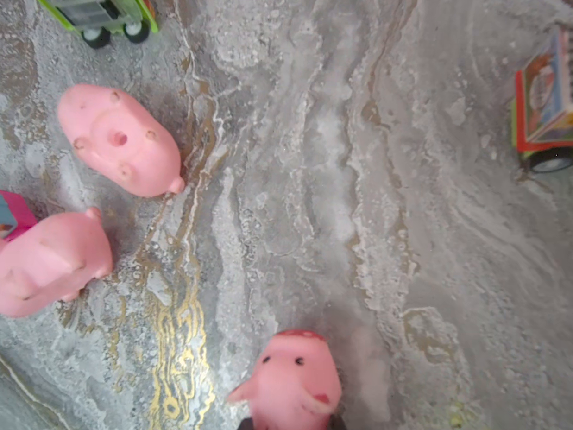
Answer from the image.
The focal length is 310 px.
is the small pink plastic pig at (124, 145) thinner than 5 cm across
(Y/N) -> Y
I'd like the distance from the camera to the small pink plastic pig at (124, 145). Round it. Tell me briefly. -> The camera sees the small pink plastic pig at (124, 145) at a depth of 12 cm.
